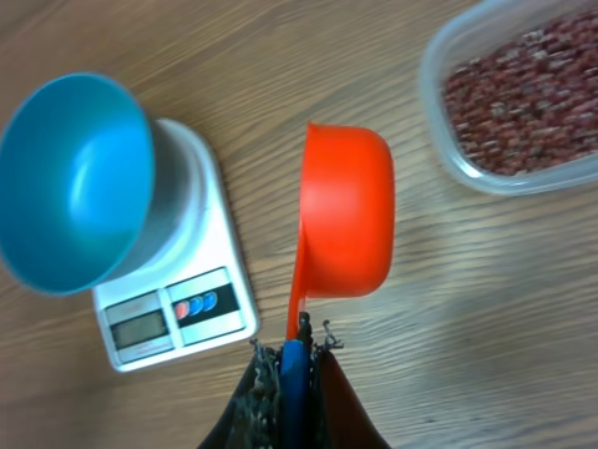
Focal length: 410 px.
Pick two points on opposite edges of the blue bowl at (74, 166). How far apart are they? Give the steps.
Actual span ≈ 16.7 cm
Edge pixels: (41, 291), (102, 76)
Apparent span = √((102 - 41)² + (291 - 76)²) = 223 px
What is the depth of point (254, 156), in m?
0.366
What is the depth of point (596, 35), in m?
0.248
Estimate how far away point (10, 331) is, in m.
0.446
